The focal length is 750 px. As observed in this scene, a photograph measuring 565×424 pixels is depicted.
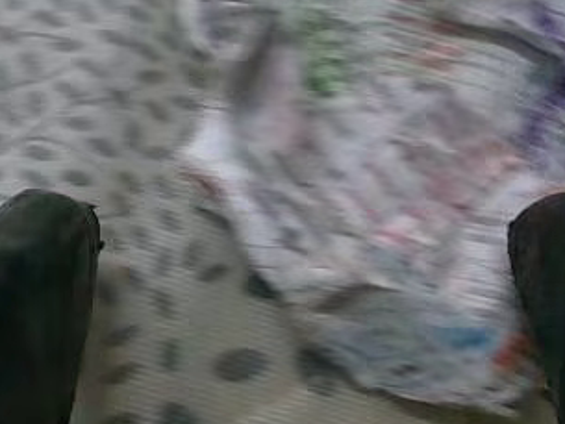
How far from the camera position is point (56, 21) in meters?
0.12

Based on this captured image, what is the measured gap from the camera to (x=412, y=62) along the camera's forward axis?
128mm

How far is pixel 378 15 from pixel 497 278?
0.05 meters

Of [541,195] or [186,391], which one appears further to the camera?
[541,195]

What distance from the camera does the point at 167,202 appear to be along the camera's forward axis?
11.3cm

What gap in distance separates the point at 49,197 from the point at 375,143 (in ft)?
0.17

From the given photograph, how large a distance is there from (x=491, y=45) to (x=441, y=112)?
19 millimetres

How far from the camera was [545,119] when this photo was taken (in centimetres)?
13.1

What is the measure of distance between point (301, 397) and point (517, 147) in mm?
56

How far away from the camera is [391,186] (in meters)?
0.12

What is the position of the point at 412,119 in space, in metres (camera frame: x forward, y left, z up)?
(0.123, -0.021, 0.015)

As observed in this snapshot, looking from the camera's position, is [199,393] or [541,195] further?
[541,195]

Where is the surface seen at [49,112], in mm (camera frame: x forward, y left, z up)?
(113, 36, 15)

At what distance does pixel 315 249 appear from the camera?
0.11 m

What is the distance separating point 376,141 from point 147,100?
1.47 inches

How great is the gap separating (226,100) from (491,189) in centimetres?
4.5

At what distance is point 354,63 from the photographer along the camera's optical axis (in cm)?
12.6

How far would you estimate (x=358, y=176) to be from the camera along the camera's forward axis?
11.8cm

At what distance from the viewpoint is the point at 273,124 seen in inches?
4.72

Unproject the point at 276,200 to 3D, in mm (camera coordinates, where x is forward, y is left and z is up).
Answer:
(115, 1, 2)
